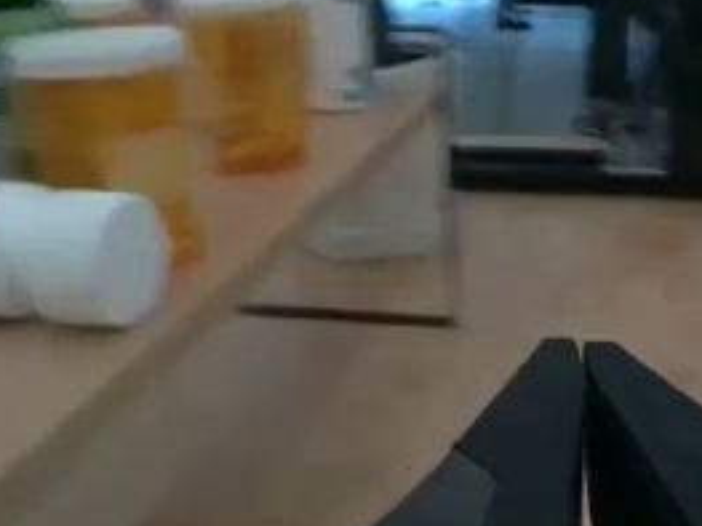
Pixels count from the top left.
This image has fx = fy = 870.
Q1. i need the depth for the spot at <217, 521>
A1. 15.4 inches

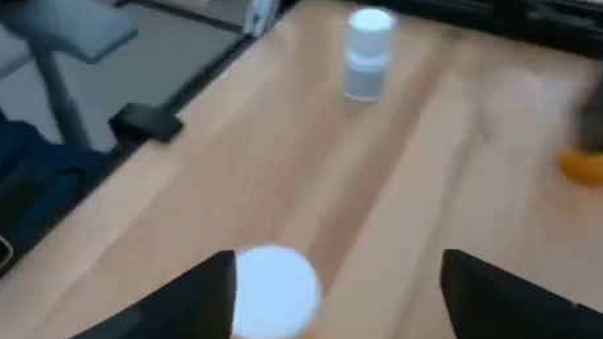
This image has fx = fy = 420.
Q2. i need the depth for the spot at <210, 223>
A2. 11.0 inches

